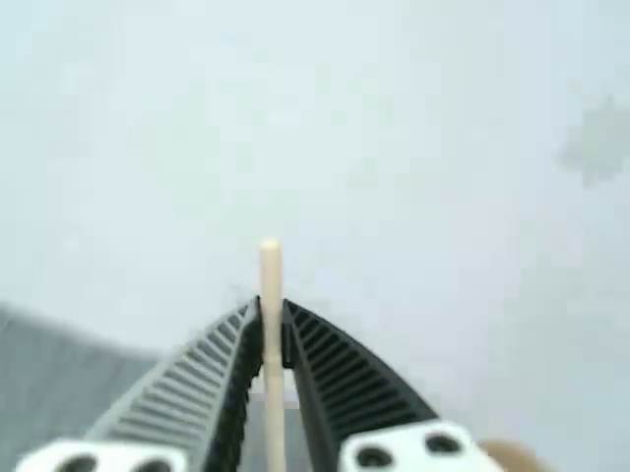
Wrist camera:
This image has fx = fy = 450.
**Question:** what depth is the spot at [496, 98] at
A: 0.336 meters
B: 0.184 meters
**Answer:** A: 0.336 meters

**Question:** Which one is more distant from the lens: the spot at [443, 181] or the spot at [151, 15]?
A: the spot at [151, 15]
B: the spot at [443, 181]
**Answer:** B: the spot at [443, 181]

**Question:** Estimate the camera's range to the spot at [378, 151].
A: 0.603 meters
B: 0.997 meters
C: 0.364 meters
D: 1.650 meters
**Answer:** C: 0.364 meters

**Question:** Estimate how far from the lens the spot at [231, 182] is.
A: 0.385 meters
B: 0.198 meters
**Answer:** A: 0.385 meters

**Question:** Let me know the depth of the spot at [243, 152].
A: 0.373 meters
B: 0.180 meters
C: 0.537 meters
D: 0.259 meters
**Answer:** A: 0.373 meters

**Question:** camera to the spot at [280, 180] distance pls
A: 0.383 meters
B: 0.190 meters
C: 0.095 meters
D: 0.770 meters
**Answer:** A: 0.383 meters

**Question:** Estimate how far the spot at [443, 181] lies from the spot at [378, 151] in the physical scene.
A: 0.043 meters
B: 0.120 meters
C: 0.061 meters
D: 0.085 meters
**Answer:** C: 0.061 meters

